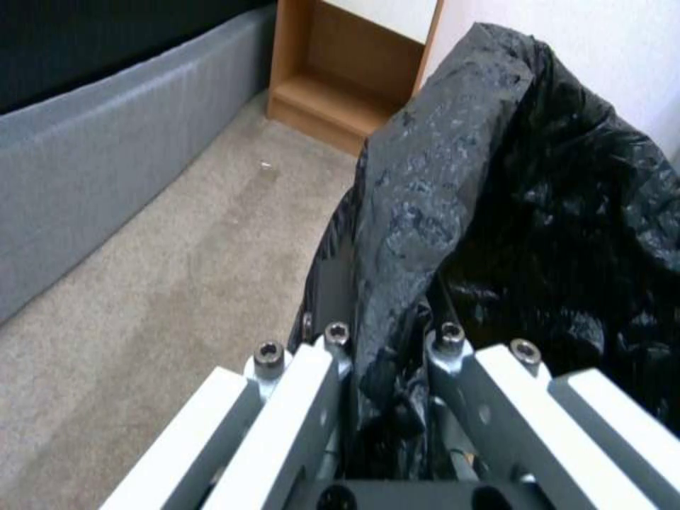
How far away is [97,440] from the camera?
15.95 inches

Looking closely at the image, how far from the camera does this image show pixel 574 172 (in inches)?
7.36

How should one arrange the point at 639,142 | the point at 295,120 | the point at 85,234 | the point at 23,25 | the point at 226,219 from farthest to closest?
the point at 295,120 > the point at 226,219 > the point at 85,234 > the point at 23,25 > the point at 639,142

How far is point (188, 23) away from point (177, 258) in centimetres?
36.0

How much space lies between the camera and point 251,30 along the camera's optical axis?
2.890ft

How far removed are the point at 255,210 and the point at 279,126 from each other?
324 mm

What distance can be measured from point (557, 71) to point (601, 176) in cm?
5.7

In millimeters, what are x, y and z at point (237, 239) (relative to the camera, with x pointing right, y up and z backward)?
(-196, 22, -676)

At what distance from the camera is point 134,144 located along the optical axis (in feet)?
1.917

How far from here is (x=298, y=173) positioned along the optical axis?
0.866 m

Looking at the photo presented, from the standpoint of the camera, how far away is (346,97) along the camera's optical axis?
3.555ft

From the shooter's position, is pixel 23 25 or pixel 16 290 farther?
pixel 16 290

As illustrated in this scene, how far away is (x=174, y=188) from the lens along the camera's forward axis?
71.6cm

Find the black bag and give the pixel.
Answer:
(454, 213)

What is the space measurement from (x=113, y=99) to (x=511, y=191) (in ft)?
1.866

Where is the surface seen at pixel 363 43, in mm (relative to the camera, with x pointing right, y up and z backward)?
(83, 521, -1141)

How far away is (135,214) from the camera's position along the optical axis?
637mm

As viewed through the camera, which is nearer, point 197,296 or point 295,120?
point 197,296
